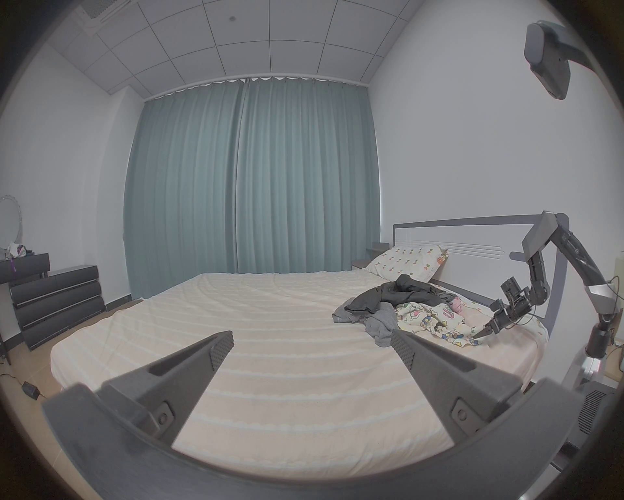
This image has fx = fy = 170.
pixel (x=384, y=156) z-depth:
1.74m.
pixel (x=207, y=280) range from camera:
1.29m.
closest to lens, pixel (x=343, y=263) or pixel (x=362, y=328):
Pixel (x=362, y=328).
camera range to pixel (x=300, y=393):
0.32m.
